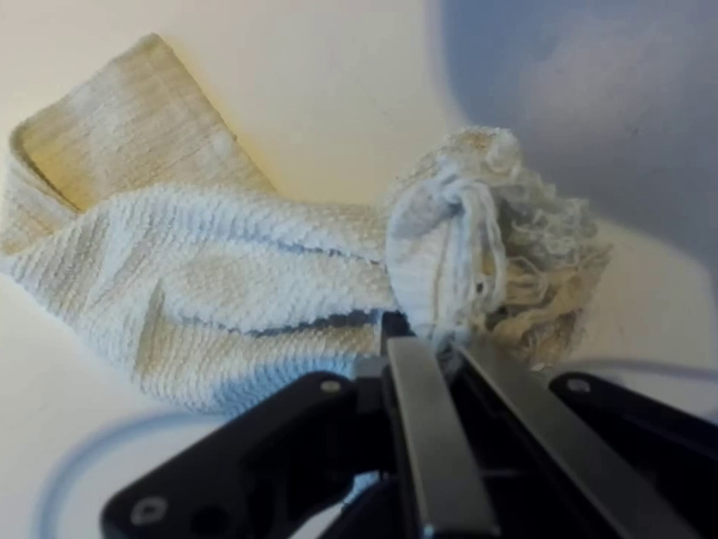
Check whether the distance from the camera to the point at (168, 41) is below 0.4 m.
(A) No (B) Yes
B
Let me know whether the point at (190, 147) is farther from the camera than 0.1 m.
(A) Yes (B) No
A
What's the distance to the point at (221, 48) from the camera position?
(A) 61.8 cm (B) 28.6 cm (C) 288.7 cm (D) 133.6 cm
B
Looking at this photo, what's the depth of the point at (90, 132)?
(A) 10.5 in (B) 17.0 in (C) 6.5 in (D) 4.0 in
A
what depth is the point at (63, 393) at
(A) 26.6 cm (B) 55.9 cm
A
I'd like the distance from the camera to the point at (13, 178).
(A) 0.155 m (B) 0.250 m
B
